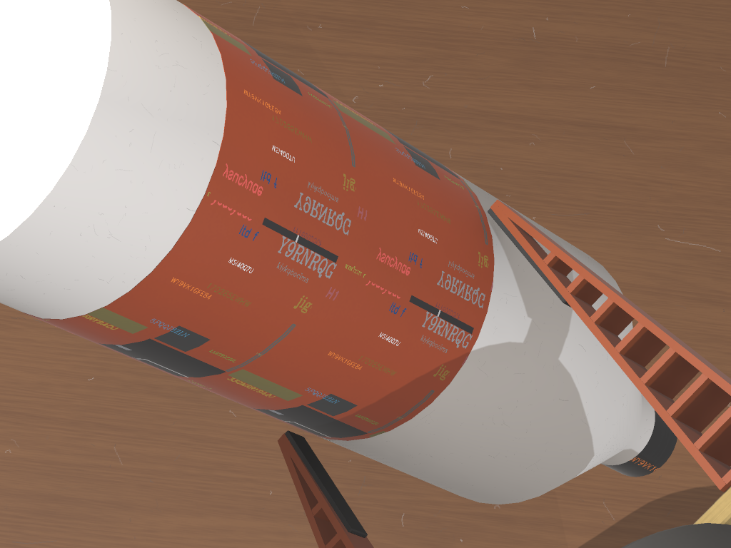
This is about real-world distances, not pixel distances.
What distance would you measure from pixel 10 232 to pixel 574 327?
20.3 cm

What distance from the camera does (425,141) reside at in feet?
3.079

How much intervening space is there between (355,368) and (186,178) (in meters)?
0.091

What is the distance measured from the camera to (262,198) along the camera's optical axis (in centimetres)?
50.3

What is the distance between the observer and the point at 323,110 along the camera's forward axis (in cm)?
53.4

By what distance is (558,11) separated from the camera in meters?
0.994

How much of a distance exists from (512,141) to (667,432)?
267 mm

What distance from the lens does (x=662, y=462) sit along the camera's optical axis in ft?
2.314

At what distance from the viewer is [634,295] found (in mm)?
884

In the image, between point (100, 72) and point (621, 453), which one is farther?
point (621, 453)

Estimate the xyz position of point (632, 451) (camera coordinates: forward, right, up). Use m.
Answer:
(0.692, 0.090, -0.060)

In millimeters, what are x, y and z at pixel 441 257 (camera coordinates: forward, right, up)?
(557, 21, 4)

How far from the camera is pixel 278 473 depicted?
2.698 ft

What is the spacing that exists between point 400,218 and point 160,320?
0.246ft

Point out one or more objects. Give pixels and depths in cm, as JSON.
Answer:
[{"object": "bottle", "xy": [292, 256], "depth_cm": 51.5}]

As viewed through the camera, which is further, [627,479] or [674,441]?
[627,479]

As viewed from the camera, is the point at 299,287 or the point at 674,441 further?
the point at 674,441

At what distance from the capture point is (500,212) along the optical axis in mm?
578
